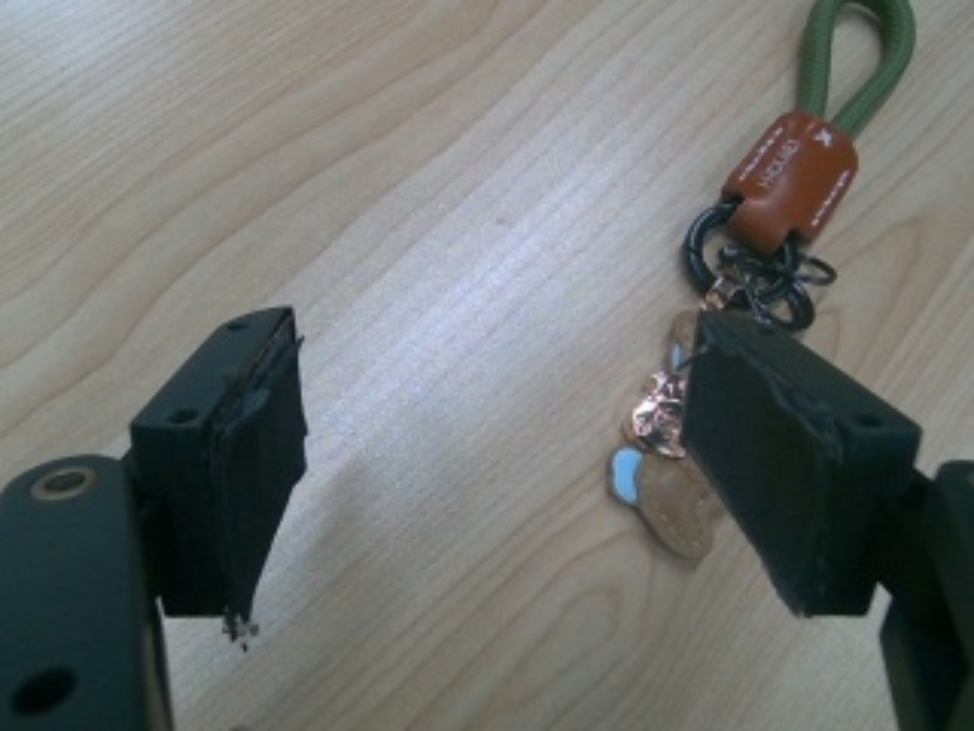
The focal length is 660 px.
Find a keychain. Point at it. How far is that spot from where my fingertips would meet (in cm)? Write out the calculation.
Where the fingertips would meet: at (483, 337), depth: about 10.8 cm
Keychain: at (786, 184), depth: about 16.3 cm
Forward = object depth - fingertip depth = 16.3 - 10.8 = 5.5 cm
Right of the fingertips: about 7.8 cm
Down from the fingertips: about -4.1 cm
Distance = sqrt(forward^2 + right^2 + down^2) = sqrt(5.5^2 + 7.8^2 + (-4.1)^2) = 10.4 cm
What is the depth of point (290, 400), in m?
0.103
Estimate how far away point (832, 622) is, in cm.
13.8
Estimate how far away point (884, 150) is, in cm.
18.4
